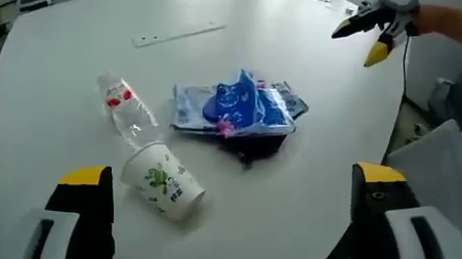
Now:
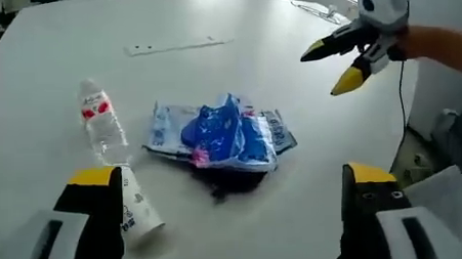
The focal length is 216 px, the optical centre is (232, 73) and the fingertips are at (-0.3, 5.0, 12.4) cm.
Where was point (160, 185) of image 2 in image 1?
[191, 159]
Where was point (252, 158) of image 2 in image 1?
[272, 123]
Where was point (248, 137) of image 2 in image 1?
[266, 106]
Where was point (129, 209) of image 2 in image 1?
[175, 179]
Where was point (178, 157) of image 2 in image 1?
[205, 131]
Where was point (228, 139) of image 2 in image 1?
[249, 109]
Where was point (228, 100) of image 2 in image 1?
[242, 76]
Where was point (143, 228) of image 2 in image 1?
[189, 197]
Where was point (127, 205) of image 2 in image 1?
[173, 176]
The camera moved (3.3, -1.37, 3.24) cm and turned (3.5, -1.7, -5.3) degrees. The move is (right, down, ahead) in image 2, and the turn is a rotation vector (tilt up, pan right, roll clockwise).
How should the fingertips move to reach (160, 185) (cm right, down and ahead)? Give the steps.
Match in image 1: (191, 159)
Lens distortion: too large to triangulate
Depth by eye ≈ 24.6 cm
Right of the camera ≈ -9.5 cm
Down from the camera ≈ 14.9 cm
Offset = (right, down, depth) - fingertips = (-9.5, 14.9, 24.6) - (-0.3, 5.0, 12.4) = (-9.2, 9.9, 12.2) cm
Would the fingertips close on that exact spot? no
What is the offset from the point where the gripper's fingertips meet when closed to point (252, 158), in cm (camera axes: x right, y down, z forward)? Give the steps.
Match in image 1: (272, 123)
Lens distortion: small
Corrected for the turn = (272, 123) rotated by (-3.5, 1.7, 5.3) degrees = (274, 141)
Parallax in x = 274 - 252 = 22 px
Pixels from centre = 274 - 232 = 42 px
Depth = (focal length · move right - pixels from centre · move ahead) / parallax = (216 · 3.3 - 42 · 3.24) / 22 = (712.8 - 136.08) / 22 = 576.72 / 22 = 26.2 cm
Right of the camera ≈ 2.6 cm
Down from the camera ≈ 11.0 cm
Offset = (right, down, depth) - fingertips = (2.6, 11.0, 26.2) - (-0.3, 5.0, 12.4) = (2.9, 6.0, 13.8) cm
Would the fingertips close on that exact spot? no
